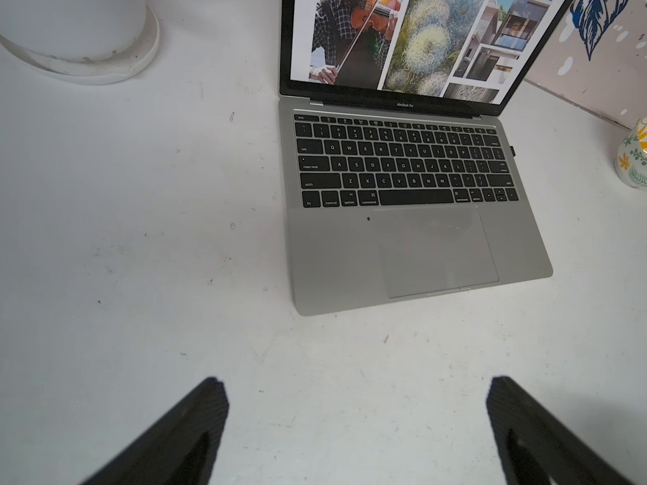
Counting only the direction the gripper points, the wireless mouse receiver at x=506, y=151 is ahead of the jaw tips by 12.8 inches.
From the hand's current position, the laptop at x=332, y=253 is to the left.
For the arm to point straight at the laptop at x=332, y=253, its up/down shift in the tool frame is 2.0 inches down.
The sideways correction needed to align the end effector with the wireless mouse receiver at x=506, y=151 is 8.0 inches right.
